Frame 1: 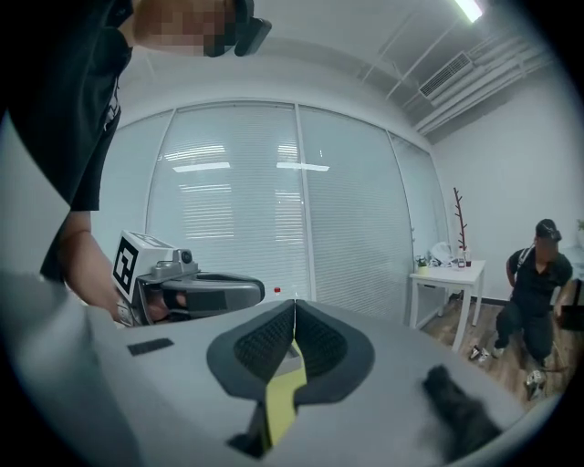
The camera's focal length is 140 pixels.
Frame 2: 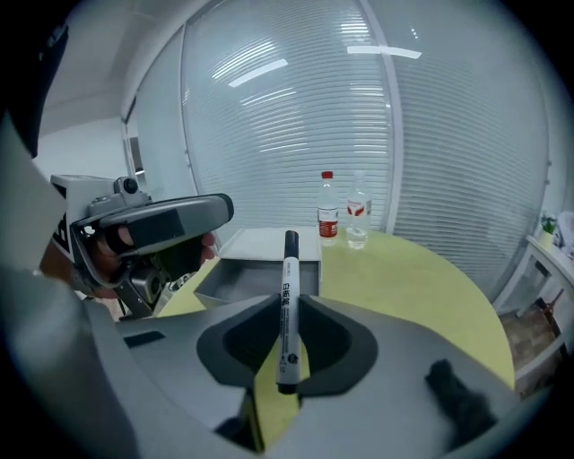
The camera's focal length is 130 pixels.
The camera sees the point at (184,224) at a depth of 84 mm.
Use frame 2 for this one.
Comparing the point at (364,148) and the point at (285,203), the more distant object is the point at (285,203).
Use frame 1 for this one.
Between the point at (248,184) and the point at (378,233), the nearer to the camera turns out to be the point at (248,184).
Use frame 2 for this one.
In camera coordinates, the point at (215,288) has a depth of 291 mm.
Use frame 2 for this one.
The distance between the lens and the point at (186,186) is 861 mm.
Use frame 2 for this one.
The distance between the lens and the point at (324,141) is 459 mm.
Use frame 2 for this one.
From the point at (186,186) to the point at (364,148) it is 1154 mm.
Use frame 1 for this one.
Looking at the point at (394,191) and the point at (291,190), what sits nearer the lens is the point at (291,190).
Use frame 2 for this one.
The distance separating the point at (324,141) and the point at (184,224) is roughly 548 mm.
